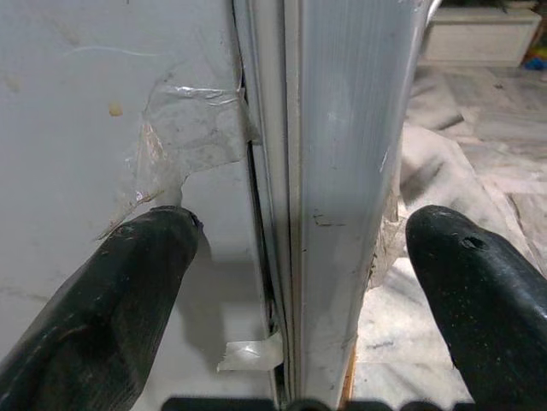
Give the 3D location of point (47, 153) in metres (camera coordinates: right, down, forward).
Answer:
(-0.064, -0.014, 0.097)

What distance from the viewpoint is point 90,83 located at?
0.085m

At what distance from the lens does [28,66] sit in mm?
81

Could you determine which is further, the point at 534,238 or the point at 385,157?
the point at 534,238

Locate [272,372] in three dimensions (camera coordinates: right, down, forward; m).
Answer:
(-0.002, 0.083, 0.173)

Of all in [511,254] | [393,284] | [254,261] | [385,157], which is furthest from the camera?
[393,284]

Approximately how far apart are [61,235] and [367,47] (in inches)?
4.38

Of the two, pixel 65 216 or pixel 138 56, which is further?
pixel 65 216

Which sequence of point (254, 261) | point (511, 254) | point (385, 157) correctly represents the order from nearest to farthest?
point (511, 254) → point (385, 157) → point (254, 261)

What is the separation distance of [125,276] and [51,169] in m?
0.055

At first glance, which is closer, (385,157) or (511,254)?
(511,254)

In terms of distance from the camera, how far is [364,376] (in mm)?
780

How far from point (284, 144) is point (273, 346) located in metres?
0.101

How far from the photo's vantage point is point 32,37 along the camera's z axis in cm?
7.8

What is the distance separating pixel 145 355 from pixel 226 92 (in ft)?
0.205

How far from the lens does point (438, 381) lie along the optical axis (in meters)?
0.770

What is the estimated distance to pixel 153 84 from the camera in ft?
0.281

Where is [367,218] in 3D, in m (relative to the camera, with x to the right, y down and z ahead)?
(0.027, 0.004, 0.103)

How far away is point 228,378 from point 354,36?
0.166 meters

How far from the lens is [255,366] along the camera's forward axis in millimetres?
159

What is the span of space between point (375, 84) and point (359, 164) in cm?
2.1

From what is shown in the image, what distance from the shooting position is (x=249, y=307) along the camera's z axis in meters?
0.138

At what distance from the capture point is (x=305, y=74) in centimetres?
7.7
